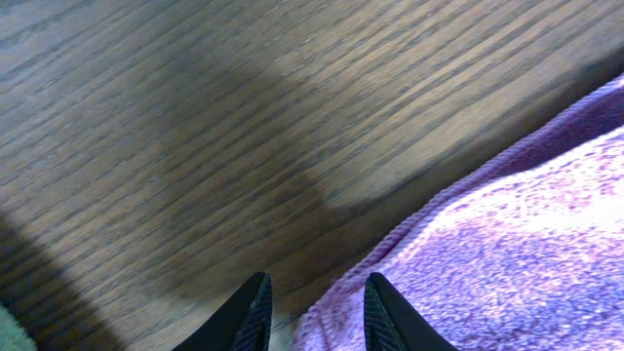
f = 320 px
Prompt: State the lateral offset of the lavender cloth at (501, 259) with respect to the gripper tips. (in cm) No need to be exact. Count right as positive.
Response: +7

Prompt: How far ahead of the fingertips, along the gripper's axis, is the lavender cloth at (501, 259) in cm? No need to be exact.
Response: 2

